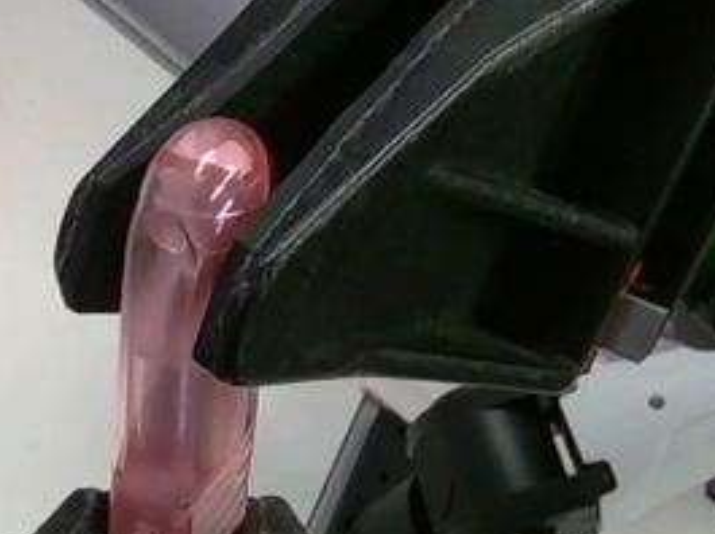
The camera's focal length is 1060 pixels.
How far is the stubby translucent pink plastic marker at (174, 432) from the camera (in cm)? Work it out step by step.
Physical span ≈ 1.6 cm
Opposite edges: (120, 429), (252, 438)
Span in pixels = √((252 − 120)² + (438 − 429)²) = 132 px
Depth = focal length × physical span ÷ span in pixels = 1060 × 1.6 ÷ 132 = 12.8 cm
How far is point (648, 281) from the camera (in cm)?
16.7
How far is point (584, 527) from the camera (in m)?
0.446
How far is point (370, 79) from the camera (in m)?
0.147
